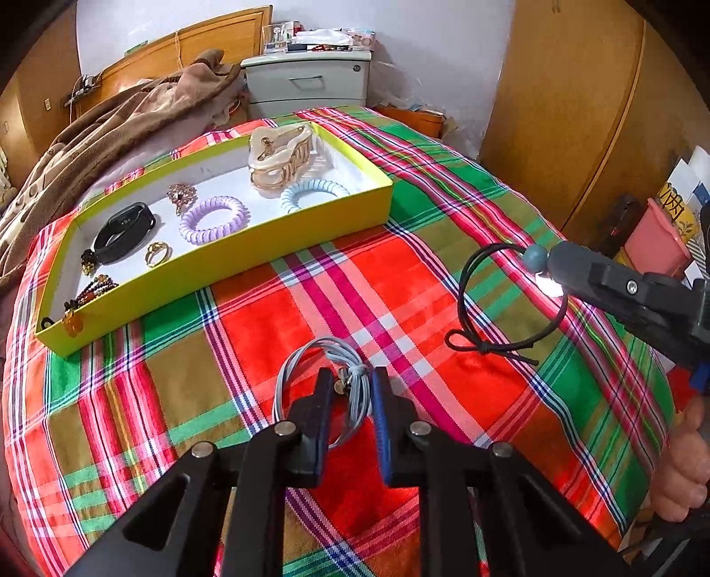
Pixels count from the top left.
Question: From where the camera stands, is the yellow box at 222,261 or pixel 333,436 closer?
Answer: Pixel 333,436.

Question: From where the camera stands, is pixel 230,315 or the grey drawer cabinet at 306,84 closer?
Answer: Pixel 230,315.

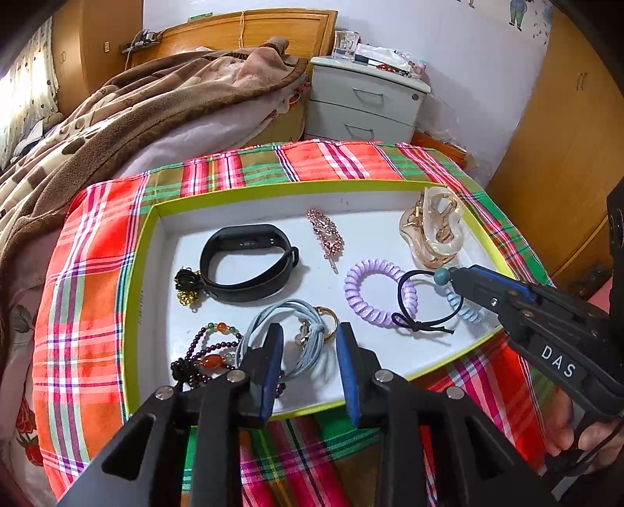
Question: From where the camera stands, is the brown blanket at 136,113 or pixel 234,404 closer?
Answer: Pixel 234,404.

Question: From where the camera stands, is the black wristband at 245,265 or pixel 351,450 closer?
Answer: Pixel 351,450.

